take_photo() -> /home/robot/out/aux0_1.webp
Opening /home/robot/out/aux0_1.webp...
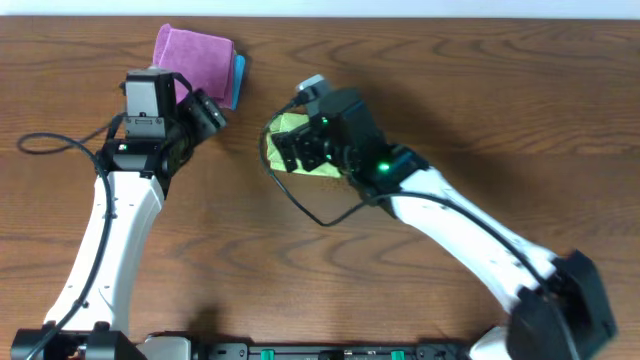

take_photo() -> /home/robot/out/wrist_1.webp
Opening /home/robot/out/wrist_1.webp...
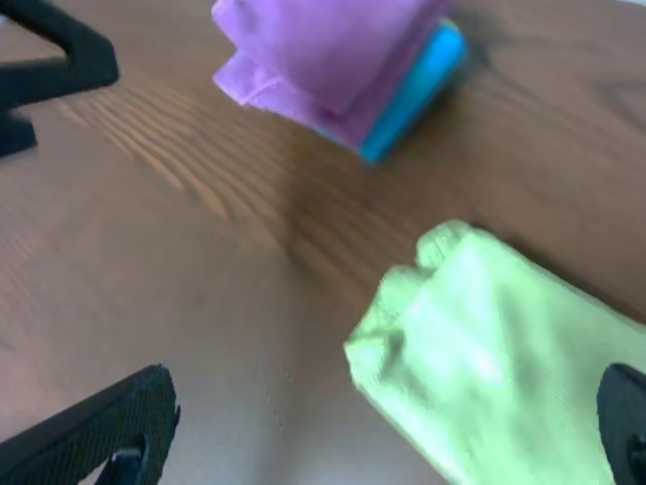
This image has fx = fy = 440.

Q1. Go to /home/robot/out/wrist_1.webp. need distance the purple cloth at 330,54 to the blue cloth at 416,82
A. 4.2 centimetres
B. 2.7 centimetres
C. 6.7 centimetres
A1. C

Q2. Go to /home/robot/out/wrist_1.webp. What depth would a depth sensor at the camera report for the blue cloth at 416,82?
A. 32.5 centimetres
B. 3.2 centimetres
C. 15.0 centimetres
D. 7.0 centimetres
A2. A

